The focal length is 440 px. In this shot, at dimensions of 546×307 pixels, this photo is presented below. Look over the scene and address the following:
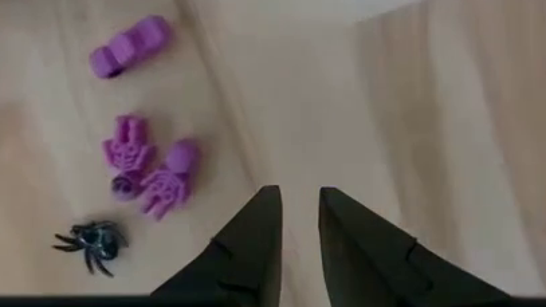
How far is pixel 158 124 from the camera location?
0.584ft

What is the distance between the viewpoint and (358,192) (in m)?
0.18

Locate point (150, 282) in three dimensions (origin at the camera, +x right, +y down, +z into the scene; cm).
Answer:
(-5.4, 5.7, 19.4)

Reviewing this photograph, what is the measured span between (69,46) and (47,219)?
77 mm

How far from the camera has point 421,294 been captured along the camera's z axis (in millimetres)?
60

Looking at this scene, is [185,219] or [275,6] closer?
[275,6]

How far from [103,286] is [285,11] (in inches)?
5.63

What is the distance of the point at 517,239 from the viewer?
0.18m

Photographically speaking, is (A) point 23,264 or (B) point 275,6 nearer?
(B) point 275,6

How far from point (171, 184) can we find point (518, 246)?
0.470 ft

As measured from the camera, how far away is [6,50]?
0.576ft

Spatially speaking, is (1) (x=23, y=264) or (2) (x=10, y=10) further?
(1) (x=23, y=264)

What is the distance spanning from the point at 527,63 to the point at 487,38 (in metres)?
0.02

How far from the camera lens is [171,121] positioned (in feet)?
0.58

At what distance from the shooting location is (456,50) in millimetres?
165

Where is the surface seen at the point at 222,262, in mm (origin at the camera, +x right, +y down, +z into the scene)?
(-8, 17, 68)

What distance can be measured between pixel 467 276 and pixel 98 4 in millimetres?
163

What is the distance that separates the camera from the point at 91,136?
0.18m

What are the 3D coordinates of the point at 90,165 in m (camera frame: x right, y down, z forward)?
(-0.078, 0.005, 0.184)

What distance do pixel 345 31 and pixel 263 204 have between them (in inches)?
3.84

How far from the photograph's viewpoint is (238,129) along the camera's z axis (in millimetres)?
177
